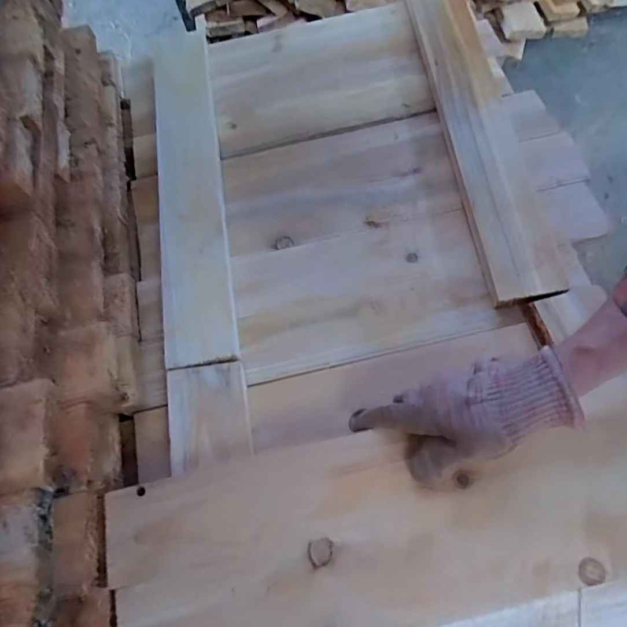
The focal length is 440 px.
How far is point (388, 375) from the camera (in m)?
0.415
